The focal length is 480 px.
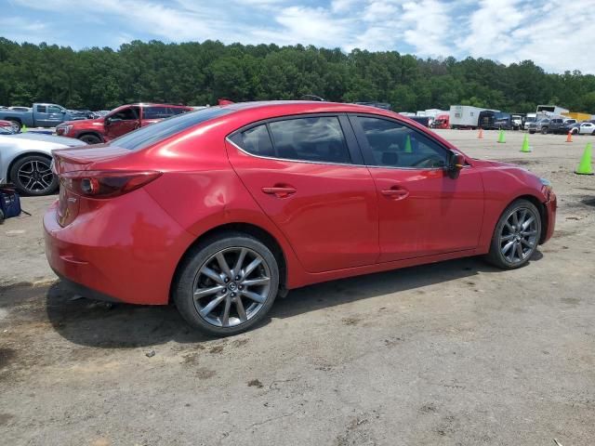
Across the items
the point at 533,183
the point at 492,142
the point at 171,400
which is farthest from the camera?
the point at 492,142

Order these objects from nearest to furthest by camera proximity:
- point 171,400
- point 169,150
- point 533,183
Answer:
point 171,400, point 169,150, point 533,183

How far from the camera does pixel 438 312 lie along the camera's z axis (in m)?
3.79

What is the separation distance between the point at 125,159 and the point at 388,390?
213cm

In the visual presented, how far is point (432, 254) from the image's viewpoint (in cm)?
419

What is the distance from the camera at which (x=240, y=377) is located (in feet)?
9.34

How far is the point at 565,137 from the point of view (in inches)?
1576

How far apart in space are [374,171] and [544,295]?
6.23 feet

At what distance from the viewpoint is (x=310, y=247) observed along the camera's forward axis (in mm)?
3535

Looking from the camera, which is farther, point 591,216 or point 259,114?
point 591,216

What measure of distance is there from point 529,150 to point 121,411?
2035 cm

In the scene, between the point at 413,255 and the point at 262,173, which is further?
the point at 413,255

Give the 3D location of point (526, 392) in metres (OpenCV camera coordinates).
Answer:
(1.29, 0.96, 2.71)

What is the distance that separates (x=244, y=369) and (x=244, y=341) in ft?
1.24

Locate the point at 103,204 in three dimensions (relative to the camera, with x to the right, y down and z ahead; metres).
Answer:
(-1.21, -0.11, 2.98)

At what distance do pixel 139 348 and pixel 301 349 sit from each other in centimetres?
108

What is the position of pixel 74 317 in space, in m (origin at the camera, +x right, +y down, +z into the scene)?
(-1.69, 0.72, 3.64)

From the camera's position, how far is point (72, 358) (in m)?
3.05

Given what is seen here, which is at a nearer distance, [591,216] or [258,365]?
[258,365]

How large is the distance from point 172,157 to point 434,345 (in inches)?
84.6

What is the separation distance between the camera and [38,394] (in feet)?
8.71

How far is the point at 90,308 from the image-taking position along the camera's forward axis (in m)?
3.78

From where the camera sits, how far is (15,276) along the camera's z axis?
453 centimetres
